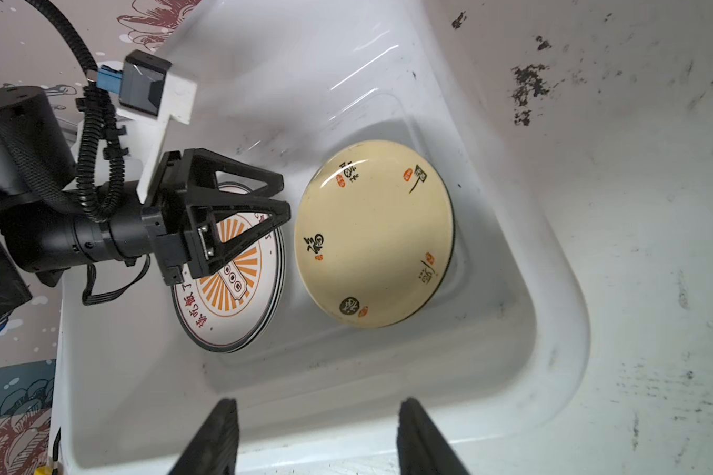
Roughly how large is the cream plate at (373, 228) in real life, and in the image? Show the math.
Real size ~ 15.2 cm
Opposite edges: (374, 140), (374, 327)
Size in pixels = 327 - 140 = 187 px
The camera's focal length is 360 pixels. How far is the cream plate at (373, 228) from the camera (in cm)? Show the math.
Depth = focal length * real size / size in pixels = 360 * 15.2 / 187 = 29.3 cm
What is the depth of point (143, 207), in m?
0.242
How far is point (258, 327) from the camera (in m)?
0.362
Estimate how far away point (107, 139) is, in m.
0.241
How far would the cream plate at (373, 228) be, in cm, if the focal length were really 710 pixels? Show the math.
Depth = focal length * real size / size in pixels = 710 * 15.2 / 187 = 57.7 cm
